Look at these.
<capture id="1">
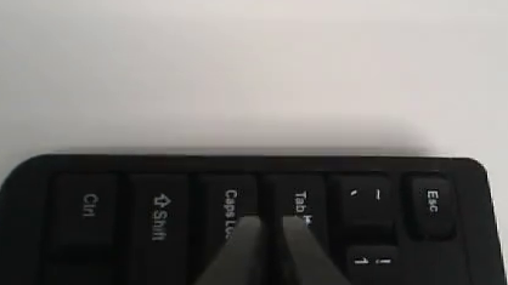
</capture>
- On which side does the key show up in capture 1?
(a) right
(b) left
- (b) left
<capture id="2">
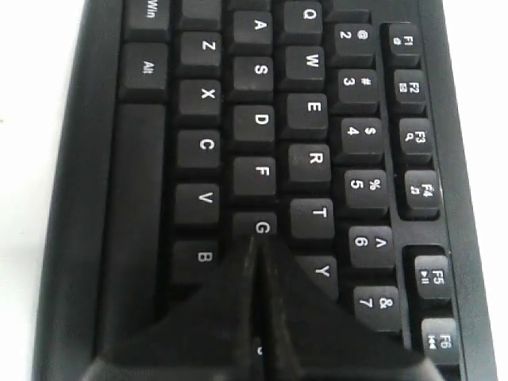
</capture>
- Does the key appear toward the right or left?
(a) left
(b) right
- (a) left
